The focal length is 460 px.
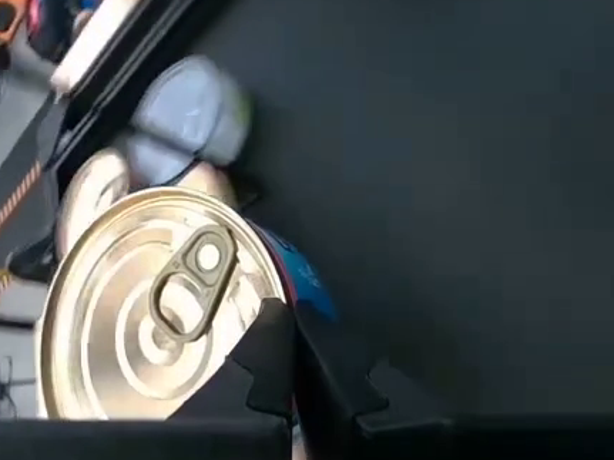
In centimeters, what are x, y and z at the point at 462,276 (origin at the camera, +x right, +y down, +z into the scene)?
(6.2, 1.9, 19.5)

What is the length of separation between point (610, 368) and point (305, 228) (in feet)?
0.46

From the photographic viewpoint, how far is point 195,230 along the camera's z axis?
0.422 ft

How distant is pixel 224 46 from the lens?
326mm

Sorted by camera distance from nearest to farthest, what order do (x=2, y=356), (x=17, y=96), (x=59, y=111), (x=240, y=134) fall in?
(x=240, y=134) < (x=59, y=111) < (x=2, y=356) < (x=17, y=96)

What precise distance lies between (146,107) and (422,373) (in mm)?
242

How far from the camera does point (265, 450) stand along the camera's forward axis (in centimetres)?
3.5

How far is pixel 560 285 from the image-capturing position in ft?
0.57

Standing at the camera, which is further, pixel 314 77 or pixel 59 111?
pixel 59 111

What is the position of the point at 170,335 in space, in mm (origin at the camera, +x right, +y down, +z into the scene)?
(-38, 29, 123)

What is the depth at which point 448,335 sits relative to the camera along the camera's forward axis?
193 millimetres

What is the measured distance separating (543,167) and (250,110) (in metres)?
0.17

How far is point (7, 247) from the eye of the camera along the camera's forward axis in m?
2.48

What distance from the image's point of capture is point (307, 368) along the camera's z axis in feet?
0.27

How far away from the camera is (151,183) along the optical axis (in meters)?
0.29

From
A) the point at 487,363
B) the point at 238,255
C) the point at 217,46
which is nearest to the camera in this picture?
the point at 238,255

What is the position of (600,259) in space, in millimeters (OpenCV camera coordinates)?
(100, 10, 170)

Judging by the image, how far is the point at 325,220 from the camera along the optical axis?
242 millimetres

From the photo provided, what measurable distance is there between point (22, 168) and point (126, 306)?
9.764 feet

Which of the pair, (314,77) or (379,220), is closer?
(379,220)

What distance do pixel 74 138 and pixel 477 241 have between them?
372 millimetres

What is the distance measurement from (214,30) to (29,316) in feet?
7.48
